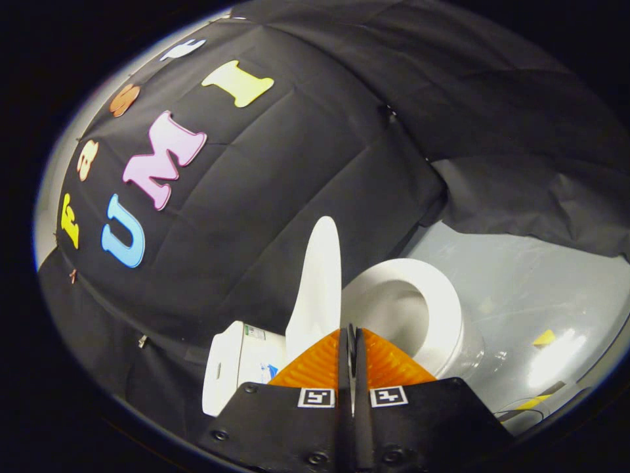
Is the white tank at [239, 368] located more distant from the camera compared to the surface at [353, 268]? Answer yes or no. no
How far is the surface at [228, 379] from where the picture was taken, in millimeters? 379 millimeters
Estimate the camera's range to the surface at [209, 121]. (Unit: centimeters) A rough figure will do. 62 centimeters
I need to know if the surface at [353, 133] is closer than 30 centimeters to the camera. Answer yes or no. no
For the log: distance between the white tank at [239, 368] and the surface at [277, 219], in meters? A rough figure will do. 0.65 meters
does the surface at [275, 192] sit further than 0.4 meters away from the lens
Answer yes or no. yes
